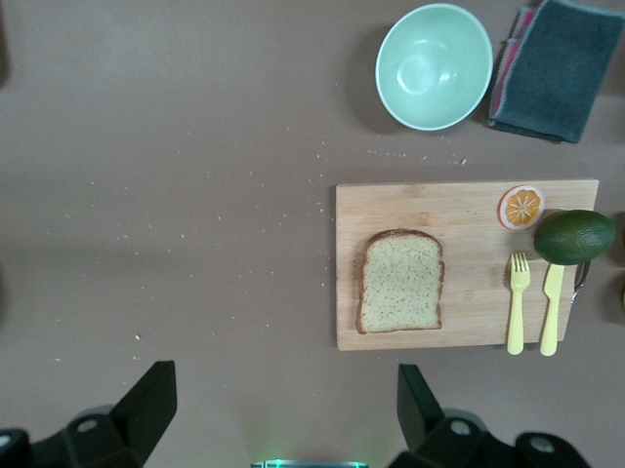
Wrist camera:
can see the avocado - yes
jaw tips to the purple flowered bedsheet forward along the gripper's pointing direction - no purple flowered bedsheet visible
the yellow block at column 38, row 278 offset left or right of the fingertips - not in the image
